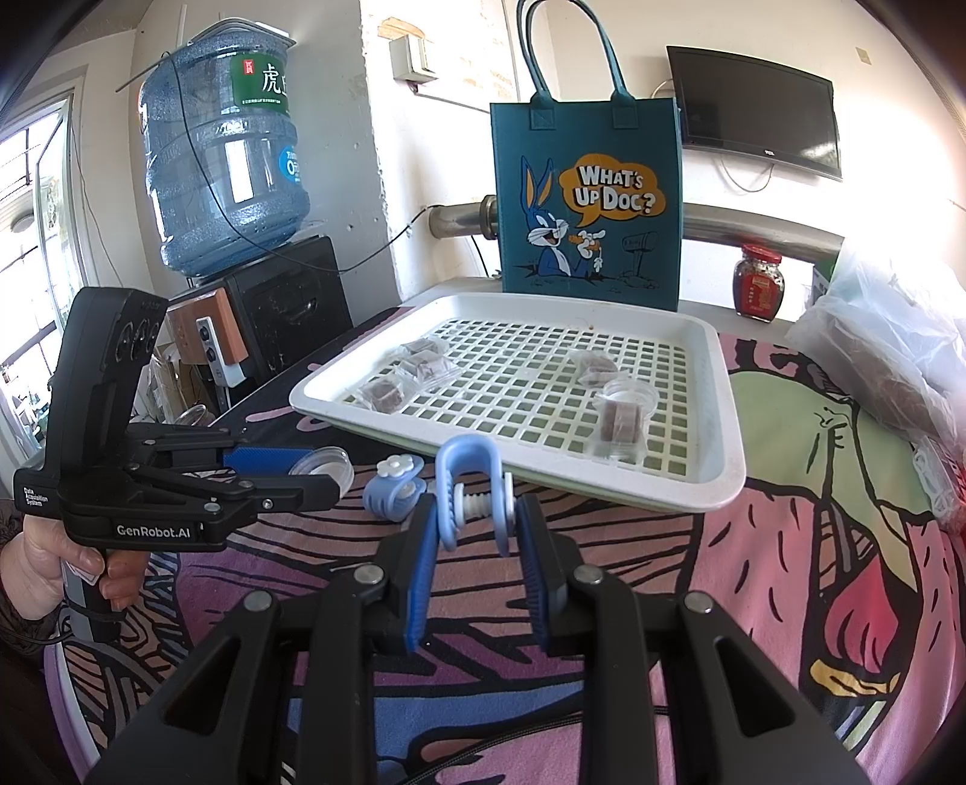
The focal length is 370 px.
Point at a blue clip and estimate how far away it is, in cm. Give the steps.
Location: (393, 491)
Opposite edges: (379, 517), (413, 456)
Apparent span = sqrt((413 - 379)^2 + (517 - 456)^2) = 70 px
True span ≈ 4.0 cm
Distance from the camera = focal length * true span / apparent span = 370 * 4.0 / 70 = 21.1 cm
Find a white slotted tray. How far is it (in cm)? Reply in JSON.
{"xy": [518, 394], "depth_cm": 28.1}
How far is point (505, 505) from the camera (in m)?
0.113
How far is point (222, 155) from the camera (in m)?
0.313
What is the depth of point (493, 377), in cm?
30.8
